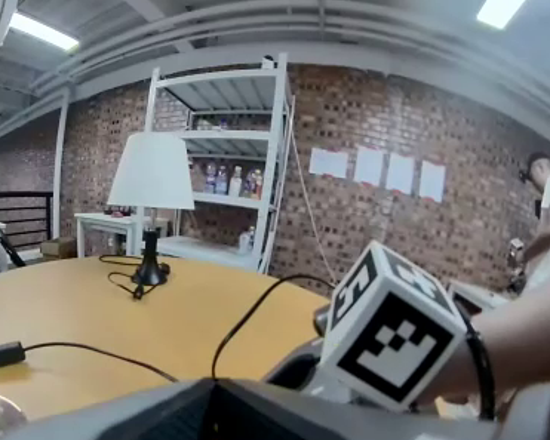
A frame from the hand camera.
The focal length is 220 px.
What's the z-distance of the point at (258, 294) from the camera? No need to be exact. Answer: 59 cm
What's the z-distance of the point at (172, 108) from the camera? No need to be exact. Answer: 204 cm
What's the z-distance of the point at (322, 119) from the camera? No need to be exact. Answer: 191 cm
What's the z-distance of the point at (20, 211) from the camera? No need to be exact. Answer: 180 cm
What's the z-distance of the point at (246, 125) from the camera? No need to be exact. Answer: 196 cm
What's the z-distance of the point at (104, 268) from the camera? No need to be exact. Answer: 49 cm
